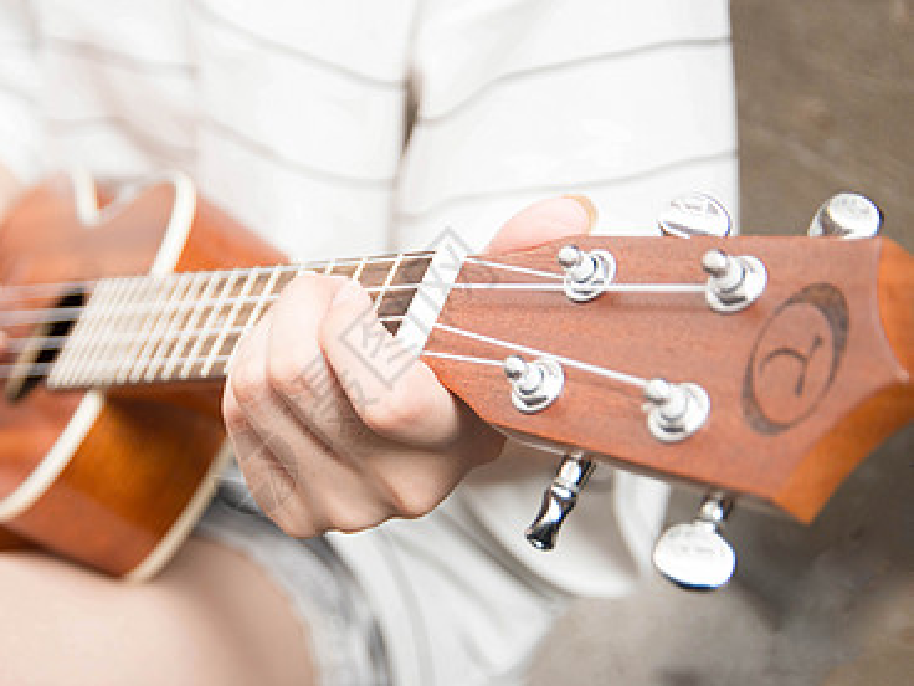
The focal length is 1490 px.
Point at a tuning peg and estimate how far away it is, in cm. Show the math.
Position in the image: (699, 548)
Opposite edges: (679, 585), (726, 498)
Size in the image = sqrt((726 - 679)**2 + (585 - 498)**2) = 99 px
Actual size ~ 2.0 cm
Distance from the camera = focal length * actual size / size in the image = 1490 * 2.0 / 99 = 30.1 cm
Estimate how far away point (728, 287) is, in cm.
31.2
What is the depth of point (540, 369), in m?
0.34
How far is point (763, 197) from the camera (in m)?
0.43
